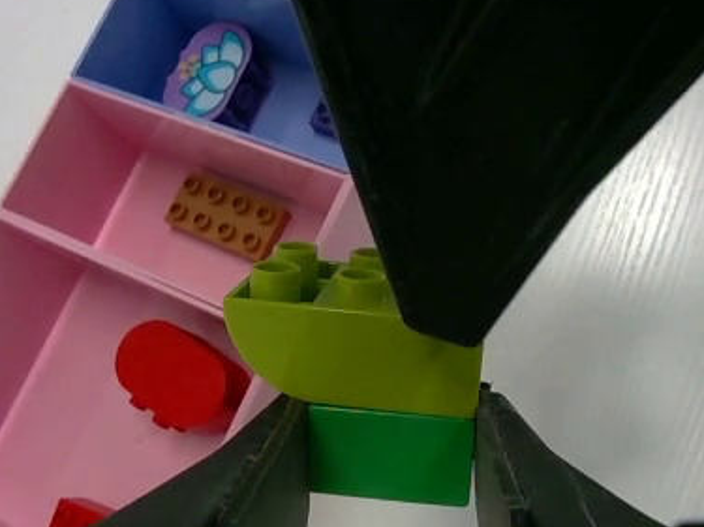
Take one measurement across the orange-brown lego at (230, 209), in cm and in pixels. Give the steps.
Physical size ≈ 3.2 cm
Edges: (216, 244), (240, 188)
Size in pixels = √((240 - 216)² + (244 - 188)²) = 61 px
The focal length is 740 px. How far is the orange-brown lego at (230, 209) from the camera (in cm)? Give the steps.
Depth = focal length · physical size / size in pixels = 740 · 3.2 / 61 = 38.8 cm
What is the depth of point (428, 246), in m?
0.09
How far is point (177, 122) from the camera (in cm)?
34.4
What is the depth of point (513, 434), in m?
0.12
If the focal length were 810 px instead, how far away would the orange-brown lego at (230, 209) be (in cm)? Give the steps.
Depth = focal length · physical size / size in pixels = 810 · 3.2 / 61 = 42.5 cm
